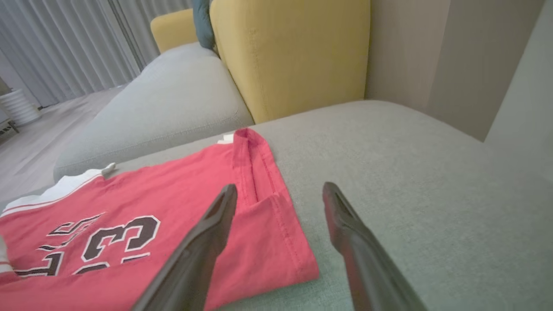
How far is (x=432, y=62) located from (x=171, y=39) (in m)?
2.688

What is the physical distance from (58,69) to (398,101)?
4.200 m

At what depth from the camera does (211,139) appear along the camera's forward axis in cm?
41.1

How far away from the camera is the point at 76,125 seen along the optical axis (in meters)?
1.925

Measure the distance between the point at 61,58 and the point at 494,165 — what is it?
4.314 metres

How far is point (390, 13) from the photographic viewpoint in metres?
0.444

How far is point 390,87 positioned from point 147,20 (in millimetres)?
3559

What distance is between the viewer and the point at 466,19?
0.350m

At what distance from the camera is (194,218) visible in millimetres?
227

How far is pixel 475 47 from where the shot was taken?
0.386 metres

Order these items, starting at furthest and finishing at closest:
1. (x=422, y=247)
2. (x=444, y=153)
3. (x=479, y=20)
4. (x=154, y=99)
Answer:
(x=154, y=99) > (x=479, y=20) > (x=444, y=153) > (x=422, y=247)

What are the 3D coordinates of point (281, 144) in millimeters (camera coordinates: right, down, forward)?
(8, -43, 334)

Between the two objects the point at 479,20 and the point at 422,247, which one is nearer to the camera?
the point at 422,247

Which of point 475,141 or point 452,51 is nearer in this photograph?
point 475,141

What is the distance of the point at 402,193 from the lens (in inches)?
8.85

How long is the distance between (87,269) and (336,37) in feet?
1.880

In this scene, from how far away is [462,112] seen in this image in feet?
1.554

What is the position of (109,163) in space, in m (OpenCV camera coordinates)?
(-0.427, -0.023, 0.539)

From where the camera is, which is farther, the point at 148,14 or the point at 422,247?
the point at 148,14

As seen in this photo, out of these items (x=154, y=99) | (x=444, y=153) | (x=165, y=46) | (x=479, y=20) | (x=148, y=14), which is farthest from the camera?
(x=148, y=14)

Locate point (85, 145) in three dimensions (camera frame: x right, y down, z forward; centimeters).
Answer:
(-51.0, -7.3, 55.5)

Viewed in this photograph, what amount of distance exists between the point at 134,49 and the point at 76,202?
3.597m

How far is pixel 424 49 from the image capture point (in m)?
0.400
